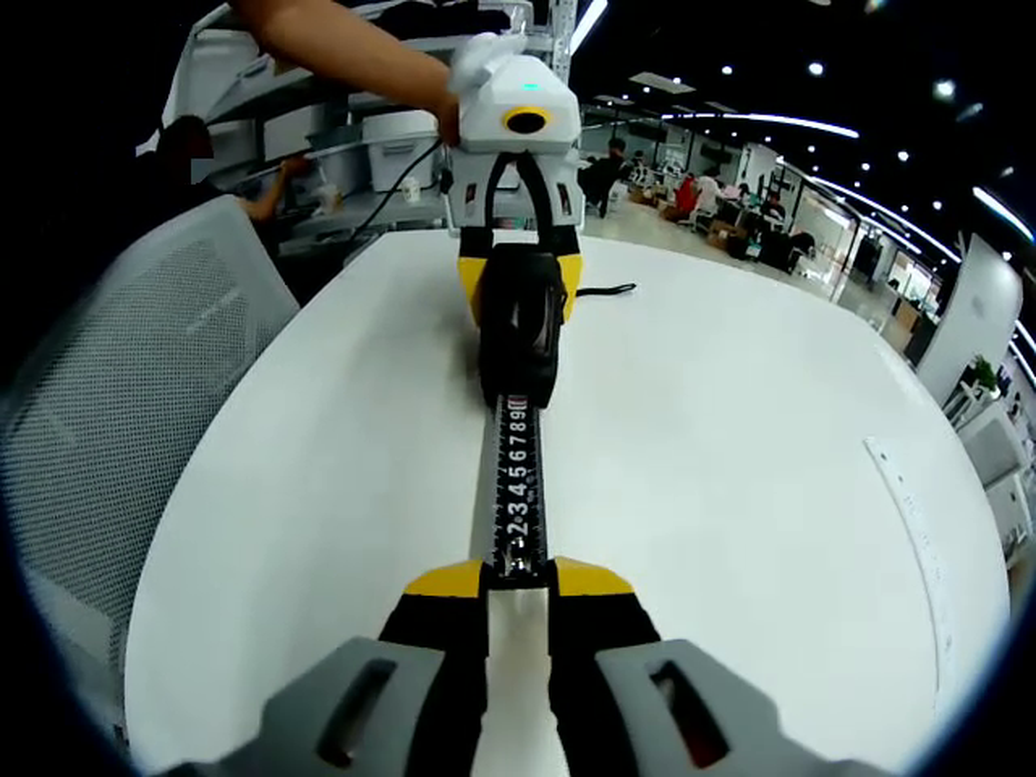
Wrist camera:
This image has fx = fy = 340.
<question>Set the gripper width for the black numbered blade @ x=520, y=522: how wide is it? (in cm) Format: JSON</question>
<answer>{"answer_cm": 2.0}</answer>
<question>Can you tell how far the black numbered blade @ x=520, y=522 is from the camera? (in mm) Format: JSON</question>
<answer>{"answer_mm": 132}</answer>
